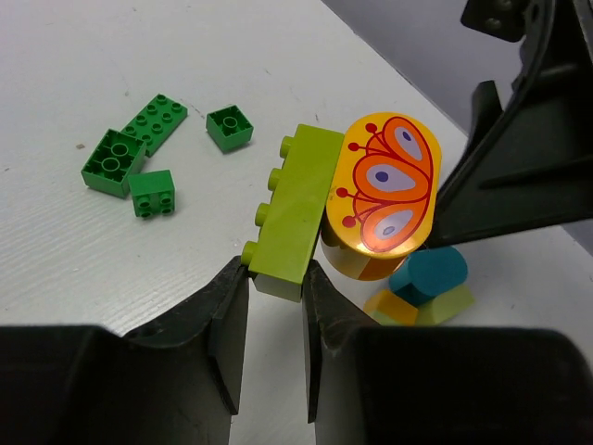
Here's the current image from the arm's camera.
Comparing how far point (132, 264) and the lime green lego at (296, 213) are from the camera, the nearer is the lime green lego at (296, 213).
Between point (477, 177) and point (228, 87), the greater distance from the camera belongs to point (228, 87).
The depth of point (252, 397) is 10.0in.
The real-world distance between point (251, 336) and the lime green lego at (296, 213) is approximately 6.7in.
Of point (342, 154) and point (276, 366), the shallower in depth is point (342, 154).
